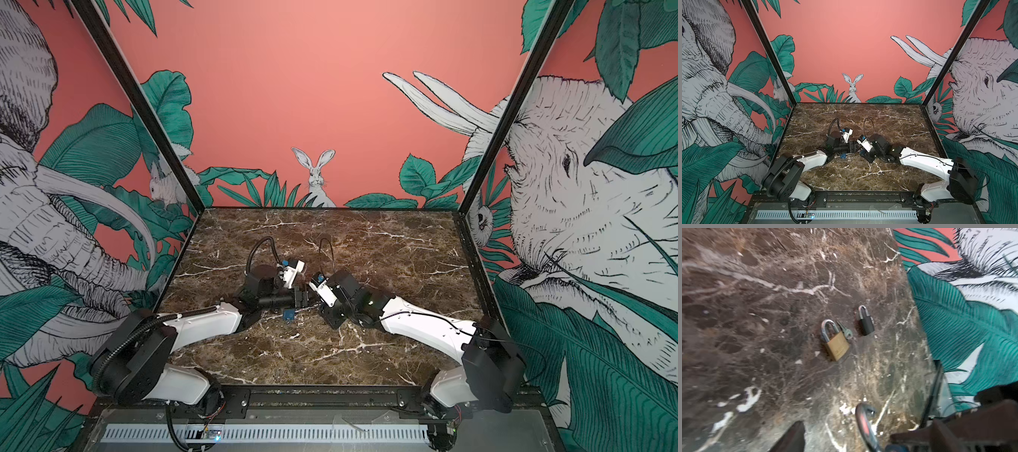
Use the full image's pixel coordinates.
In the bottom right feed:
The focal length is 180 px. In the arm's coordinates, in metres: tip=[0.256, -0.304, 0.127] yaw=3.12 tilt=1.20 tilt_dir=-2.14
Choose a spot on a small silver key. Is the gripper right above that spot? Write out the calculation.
Small silver key: pixel (847, 332)
Spot straight below the gripper: (760, 427)
Offset right in the picture ~ 0.098 m
Offset up in the picture ~ 0.121 m
Picture right, in the arm's axes = (cos(yaw), sin(yaw)) = (cos(3.12), sin(3.12)) = (-1.000, 0.022)
Picture up, in the arm's axes = (-sin(yaw), cos(yaw)) = (-0.022, -1.000)
Move = offset right * picture right + offset up * picture up = 0.098 * (-1.000, 0.022) + 0.121 * (-0.022, -1.000) = (-0.101, -0.119) m
Target = tip + move = (0.256, -0.304) + (-0.101, -0.119) = (0.155, -0.423) m
Distance to move = sqrt((-0.101)**2 + (-0.119)**2) = 0.156 m
Lined up (within 0.02 m)? 0.156 >= 0.02, so no
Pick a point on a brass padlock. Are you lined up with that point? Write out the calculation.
Brass padlock: pixel (835, 345)
Spot straight below the gripper: (760, 427)
Offset right in the picture ~ 0.071 m
Offset up in the picture ~ 0.092 m
Picture right, in the arm's axes = (cos(yaw), sin(yaw)) = (cos(3.12), sin(3.12)) = (-1.000, 0.022)
Picture up, in the arm's axes = (-sin(yaw), cos(yaw)) = (-0.022, -1.000)
Move = offset right * picture right + offset up * picture up = 0.071 * (-1.000, 0.022) + 0.092 * (-0.022, -1.000) = (-0.073, -0.090) m
Target = tip + move = (0.256, -0.304) + (-0.073, -0.090) = (0.183, -0.394) m
Distance to move = sqrt((-0.073)**2 + (-0.090)**2) = 0.116 m
Lined up (within 0.02 m)? 0.116 >= 0.02, so no
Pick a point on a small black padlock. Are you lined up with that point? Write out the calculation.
Small black padlock: pixel (866, 324)
Spot straight below the gripper: (760, 427)
Offset right in the picture ~ 0.138 m
Offset up in the picture ~ 0.148 m
Picture right, in the arm's axes = (cos(yaw), sin(yaw)) = (cos(3.12), sin(3.12)) = (-1.000, 0.022)
Picture up, in the arm's axes = (-sin(yaw), cos(yaw)) = (-0.022, -1.000)
Move = offset right * picture right + offset up * picture up = 0.138 * (-1.000, 0.022) + 0.148 * (-0.022, -1.000) = (-0.141, -0.145) m
Target = tip + move = (0.256, -0.304) + (-0.141, -0.145) = (0.115, -0.449) m
Distance to move = sqrt((-0.141)**2 + (-0.145)**2) = 0.202 m
Lined up (within 0.02 m)? 0.202 >= 0.02, so no
